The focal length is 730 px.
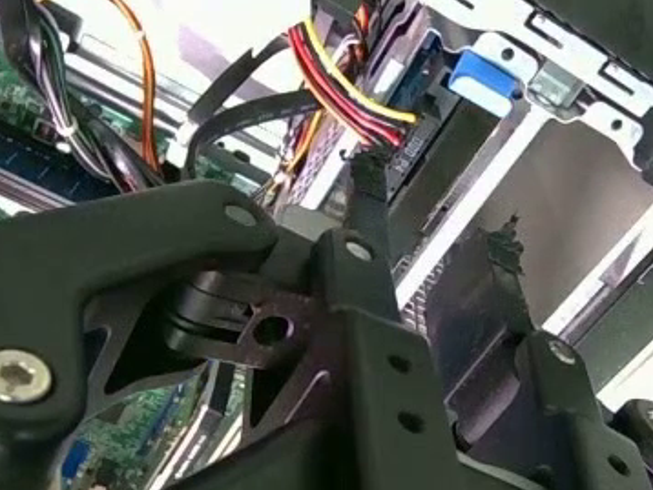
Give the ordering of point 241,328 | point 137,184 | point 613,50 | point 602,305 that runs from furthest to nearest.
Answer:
point 137,184
point 602,305
point 613,50
point 241,328

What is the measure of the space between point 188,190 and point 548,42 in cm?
10.1

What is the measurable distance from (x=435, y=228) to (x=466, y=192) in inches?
0.59

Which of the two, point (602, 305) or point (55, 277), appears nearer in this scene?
point (55, 277)

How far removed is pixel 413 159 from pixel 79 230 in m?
0.126

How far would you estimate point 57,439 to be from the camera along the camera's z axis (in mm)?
66

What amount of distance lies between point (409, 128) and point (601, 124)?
51 mm

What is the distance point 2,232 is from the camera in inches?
3.29

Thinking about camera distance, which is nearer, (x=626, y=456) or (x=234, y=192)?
(x=626, y=456)

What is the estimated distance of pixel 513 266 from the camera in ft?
0.483

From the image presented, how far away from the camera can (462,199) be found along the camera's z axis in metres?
0.208

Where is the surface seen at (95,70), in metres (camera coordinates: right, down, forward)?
(-0.108, -0.082, 0.350)

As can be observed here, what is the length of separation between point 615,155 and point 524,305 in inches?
5.74

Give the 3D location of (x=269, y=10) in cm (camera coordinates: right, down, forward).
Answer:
(-2.5, -10.6, 33.4)

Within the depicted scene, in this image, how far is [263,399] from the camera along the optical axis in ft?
0.358

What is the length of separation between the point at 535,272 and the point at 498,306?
157 mm

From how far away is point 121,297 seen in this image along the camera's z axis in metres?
0.087

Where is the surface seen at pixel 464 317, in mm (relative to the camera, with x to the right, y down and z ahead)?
(27, 14, 138)

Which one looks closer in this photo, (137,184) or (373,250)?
(373,250)

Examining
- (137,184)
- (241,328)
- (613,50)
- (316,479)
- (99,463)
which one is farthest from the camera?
(99,463)

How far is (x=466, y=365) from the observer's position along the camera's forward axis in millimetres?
127

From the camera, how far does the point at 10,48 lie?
244 mm

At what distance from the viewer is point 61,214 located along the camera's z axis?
91 mm
